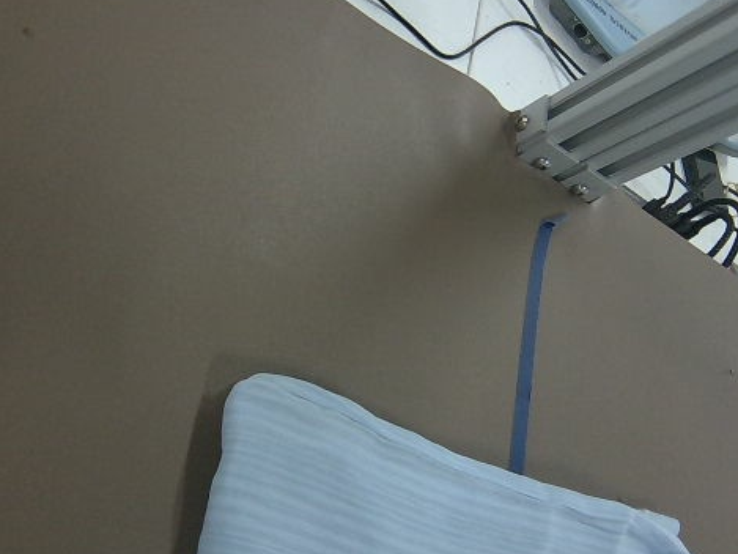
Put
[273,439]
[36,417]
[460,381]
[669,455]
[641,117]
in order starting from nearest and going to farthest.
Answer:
[36,417], [273,439], [460,381], [641,117], [669,455]

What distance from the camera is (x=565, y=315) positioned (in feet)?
1.368

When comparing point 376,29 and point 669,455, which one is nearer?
point 376,29

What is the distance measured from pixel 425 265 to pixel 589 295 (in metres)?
0.124

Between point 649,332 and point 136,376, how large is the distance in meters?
0.323

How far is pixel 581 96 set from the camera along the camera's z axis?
0.398 m

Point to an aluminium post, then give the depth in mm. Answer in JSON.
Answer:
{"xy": [672, 114], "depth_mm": 373}

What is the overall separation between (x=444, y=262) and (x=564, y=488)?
127 millimetres

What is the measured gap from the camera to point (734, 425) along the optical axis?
0.487 m

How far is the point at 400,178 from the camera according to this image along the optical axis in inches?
14.60

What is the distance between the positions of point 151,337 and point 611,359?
27.3 centimetres

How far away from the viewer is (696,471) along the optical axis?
44.9cm

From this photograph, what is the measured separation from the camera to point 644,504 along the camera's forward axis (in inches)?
16.25

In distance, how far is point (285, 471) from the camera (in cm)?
28.4

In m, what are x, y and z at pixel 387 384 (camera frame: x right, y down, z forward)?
(0.008, 0.048, 0.330)

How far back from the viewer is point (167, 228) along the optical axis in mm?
287

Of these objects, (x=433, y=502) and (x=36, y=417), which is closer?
(x=36, y=417)

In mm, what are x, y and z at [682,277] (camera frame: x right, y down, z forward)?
(208, 0, 501)
